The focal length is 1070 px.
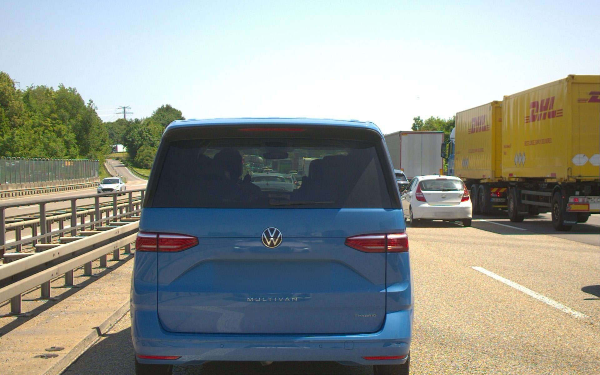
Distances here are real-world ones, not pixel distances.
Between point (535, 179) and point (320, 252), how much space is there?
26868 millimetres

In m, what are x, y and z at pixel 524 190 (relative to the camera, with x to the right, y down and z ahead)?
(7.06, 0.21, 33.38)

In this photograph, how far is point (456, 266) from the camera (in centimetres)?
1746

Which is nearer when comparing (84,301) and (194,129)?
(194,129)

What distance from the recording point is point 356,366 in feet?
21.8

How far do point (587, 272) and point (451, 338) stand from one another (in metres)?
7.44

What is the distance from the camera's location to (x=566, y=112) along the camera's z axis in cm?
2846

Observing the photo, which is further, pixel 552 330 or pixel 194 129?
pixel 552 330

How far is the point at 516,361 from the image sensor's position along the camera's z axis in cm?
870

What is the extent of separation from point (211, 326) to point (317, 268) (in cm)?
76

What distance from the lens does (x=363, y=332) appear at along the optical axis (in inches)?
265

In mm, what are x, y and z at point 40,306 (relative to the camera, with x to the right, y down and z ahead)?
(-2730, 1287, 11332)

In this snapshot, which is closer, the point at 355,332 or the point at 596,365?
the point at 355,332

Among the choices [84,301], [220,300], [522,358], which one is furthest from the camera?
[84,301]

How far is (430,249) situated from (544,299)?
27.5ft

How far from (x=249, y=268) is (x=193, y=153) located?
2.73ft

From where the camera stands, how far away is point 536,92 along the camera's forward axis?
3169 centimetres

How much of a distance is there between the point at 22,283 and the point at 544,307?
6.15 metres

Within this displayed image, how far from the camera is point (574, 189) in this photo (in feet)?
92.7

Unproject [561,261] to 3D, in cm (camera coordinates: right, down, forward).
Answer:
(460, 135, 1871)

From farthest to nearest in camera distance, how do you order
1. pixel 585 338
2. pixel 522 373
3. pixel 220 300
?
pixel 585 338 > pixel 522 373 > pixel 220 300

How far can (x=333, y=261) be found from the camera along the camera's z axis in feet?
22.0

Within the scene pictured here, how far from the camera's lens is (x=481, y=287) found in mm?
14442
